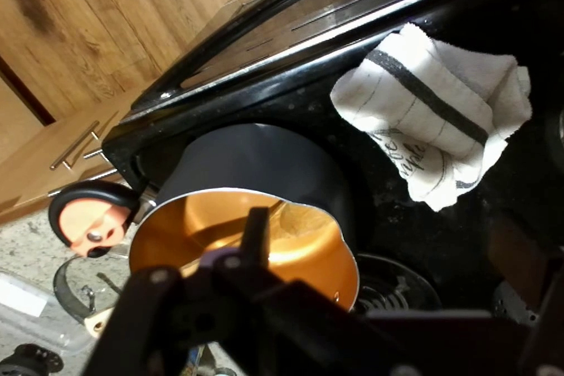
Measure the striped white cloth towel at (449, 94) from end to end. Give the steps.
Physical size ≈ 13.3 cm
Edges: (385, 152), (494, 55)
Apparent size = √((494 − 385)² + (152 − 55)²) = 146 px
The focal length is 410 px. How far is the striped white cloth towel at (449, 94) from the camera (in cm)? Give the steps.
Distance from the camera = focal length × physical size ÷ apparent size = 410 × 13.3 ÷ 146 = 37.3 cm
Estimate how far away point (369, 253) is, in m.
0.564
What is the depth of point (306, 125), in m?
0.448
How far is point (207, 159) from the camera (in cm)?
38.0
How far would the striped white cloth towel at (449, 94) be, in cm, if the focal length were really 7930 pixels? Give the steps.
Distance from the camera = focal length × physical size ÷ apparent size = 7930 × 13.3 ÷ 146 = 722.4 cm
